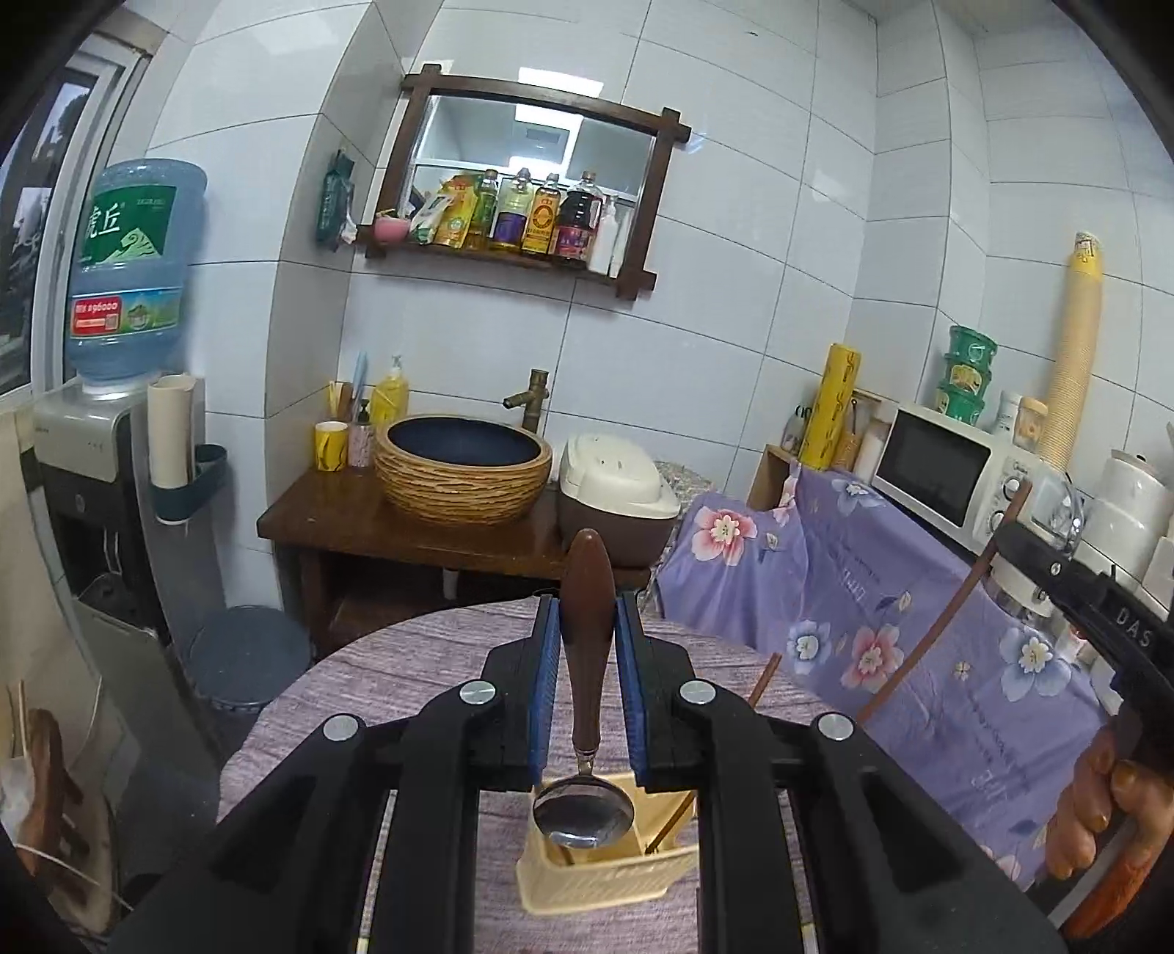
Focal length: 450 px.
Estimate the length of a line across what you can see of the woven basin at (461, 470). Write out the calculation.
Real span: about 34.1 cm
Edges: (374, 457), (543, 486)
Span in the image = sqrt((543 - 374)^2 + (486 - 457)^2) = 171 px
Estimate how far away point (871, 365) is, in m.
1.138
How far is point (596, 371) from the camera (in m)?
1.182
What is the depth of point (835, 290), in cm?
119.1
